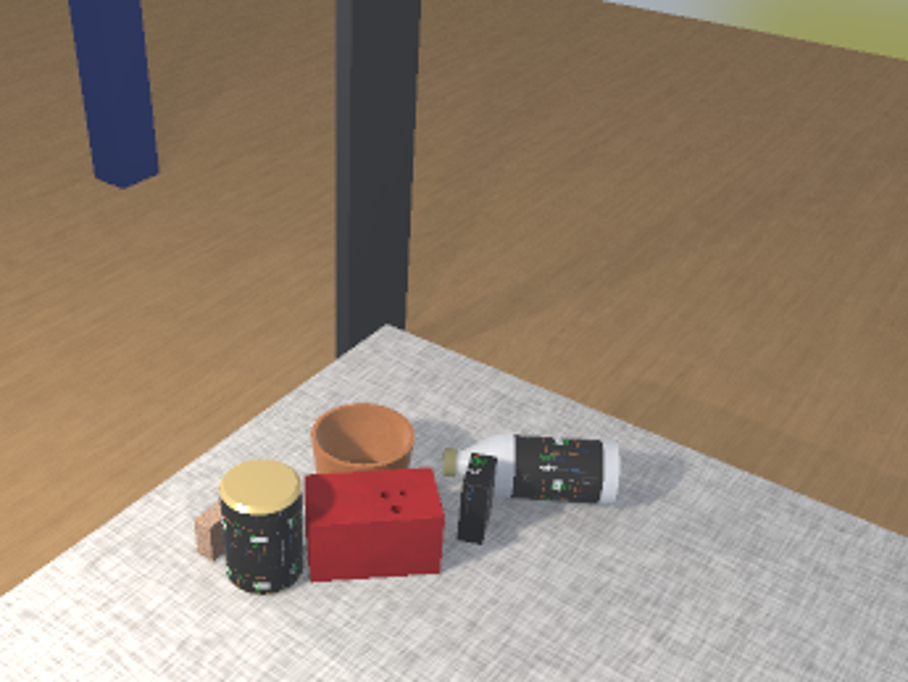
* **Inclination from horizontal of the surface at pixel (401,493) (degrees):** 2
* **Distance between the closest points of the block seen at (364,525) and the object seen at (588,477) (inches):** 1.8
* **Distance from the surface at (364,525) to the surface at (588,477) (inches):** 9.6
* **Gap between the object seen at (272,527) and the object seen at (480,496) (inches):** 6.1
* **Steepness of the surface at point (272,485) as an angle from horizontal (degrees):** 0
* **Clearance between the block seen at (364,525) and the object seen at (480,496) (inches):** 0.9
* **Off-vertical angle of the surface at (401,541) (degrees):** 0
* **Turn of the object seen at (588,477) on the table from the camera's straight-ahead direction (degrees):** 88
